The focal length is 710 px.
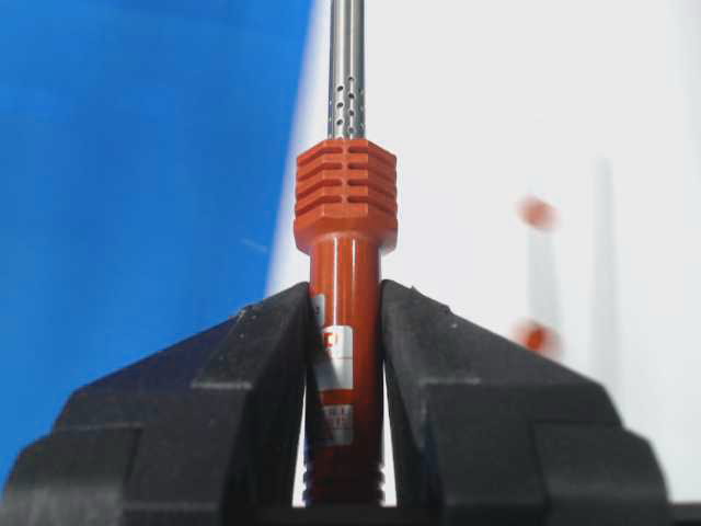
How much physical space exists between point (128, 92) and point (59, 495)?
0.32 metres

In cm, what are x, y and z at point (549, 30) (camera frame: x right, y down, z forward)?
(11.4, -13.7, 40.0)

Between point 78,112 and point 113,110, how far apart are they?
0.055 ft

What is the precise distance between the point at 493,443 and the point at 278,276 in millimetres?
254

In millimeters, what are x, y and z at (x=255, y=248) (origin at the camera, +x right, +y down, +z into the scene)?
(-42, -12, 329)

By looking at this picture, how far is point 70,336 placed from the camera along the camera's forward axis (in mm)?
304

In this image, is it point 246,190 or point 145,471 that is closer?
point 145,471

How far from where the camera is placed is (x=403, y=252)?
33.1cm

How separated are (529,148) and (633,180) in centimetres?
5.6

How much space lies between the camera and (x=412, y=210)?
0.34 metres

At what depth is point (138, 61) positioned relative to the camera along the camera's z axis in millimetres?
365

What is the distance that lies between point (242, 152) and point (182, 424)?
28.5 cm

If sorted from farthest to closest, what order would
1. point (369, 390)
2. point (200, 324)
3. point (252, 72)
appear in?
point (252, 72) → point (200, 324) → point (369, 390)

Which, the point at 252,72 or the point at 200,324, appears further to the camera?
the point at 252,72

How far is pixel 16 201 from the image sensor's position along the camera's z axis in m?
0.33

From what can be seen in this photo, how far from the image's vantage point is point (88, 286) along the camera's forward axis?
314 mm

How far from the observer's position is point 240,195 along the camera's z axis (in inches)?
13.37

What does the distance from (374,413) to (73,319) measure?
205 millimetres

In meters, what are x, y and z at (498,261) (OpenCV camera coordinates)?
(0.071, -0.006, 0.331)

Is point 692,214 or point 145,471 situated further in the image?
point 692,214

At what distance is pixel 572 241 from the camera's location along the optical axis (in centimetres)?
34.3

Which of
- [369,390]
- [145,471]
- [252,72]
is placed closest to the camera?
[145,471]

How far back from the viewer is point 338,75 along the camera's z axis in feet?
0.53
